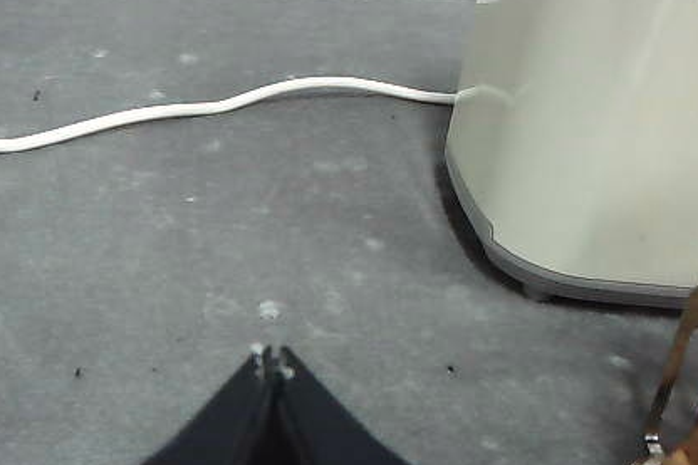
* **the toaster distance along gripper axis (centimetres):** 16.7
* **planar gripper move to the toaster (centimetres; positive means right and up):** +13.2, +0.0
